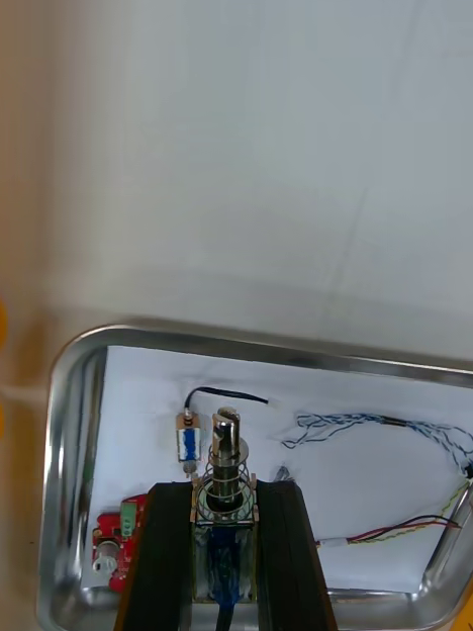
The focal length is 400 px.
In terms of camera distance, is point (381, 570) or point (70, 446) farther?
point (381, 570)

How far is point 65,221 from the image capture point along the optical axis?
0.21 m

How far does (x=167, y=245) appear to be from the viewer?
0.23 m

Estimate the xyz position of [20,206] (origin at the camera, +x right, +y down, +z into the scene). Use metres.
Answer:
(-0.116, -0.058, 0.208)

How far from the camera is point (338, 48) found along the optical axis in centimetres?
20.6

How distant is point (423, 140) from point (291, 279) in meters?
0.11

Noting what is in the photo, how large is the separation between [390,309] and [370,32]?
0.528ft

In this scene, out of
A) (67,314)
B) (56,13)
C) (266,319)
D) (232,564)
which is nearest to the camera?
(232,564)

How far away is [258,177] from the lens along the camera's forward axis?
222 millimetres

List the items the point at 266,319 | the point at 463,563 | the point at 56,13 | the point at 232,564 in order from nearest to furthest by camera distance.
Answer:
the point at 232,564 < the point at 56,13 < the point at 266,319 < the point at 463,563

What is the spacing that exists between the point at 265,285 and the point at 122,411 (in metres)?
0.12

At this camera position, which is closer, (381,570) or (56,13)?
(56,13)

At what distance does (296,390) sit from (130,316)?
0.12m

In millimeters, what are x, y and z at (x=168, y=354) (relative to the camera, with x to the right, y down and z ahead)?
(-43, 24, 249)

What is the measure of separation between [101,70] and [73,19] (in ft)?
0.08

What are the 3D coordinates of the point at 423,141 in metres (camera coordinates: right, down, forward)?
(0.109, -0.102, 0.230)

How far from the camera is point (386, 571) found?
0.36 meters

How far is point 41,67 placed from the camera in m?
0.19

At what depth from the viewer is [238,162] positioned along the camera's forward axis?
0.22 metres

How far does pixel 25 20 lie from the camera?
18.0cm

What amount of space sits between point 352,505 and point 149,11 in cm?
35.6

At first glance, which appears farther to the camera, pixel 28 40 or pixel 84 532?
pixel 84 532

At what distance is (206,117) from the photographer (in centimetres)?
20.7
